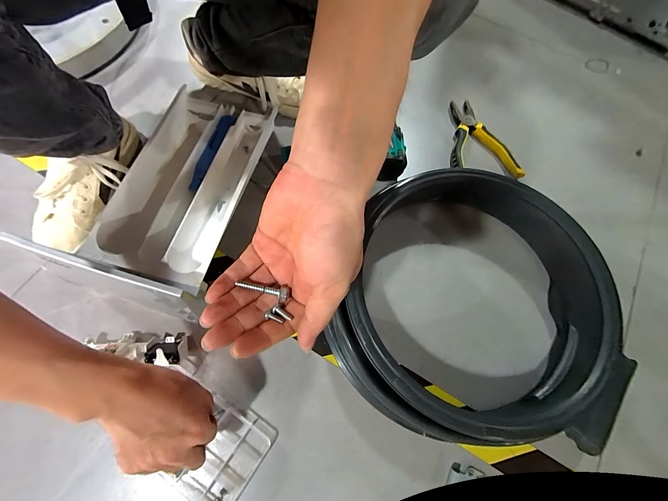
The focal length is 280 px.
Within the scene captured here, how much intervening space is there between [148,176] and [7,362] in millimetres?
283

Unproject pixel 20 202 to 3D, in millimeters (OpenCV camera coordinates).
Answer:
(-517, -78, 465)

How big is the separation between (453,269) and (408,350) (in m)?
0.147

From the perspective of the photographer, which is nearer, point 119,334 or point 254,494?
point 254,494

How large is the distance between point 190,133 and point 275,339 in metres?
0.408

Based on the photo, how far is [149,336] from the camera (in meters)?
0.395

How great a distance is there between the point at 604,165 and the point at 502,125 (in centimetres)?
18.8

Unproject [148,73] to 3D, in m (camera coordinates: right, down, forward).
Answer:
(-0.383, -0.366, 0.583)

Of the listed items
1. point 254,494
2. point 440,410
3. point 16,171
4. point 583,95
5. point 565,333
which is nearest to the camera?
point 440,410

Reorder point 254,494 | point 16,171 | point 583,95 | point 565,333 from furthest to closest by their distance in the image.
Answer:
point 583,95 > point 16,171 > point 565,333 > point 254,494

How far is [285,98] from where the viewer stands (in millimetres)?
496

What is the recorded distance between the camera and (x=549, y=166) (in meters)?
0.534

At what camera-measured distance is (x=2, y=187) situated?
1.500 ft

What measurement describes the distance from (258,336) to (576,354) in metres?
0.387

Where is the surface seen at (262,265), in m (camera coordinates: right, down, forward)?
(-0.056, 0.012, 0.220)

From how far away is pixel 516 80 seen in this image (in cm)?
58.1

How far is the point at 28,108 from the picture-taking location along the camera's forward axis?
0.223 meters

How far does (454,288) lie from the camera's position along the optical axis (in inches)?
17.11

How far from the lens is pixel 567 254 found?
37.5 cm

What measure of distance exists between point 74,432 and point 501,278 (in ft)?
2.018

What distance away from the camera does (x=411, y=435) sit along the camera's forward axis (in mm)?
359

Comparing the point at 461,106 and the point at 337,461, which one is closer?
the point at 337,461
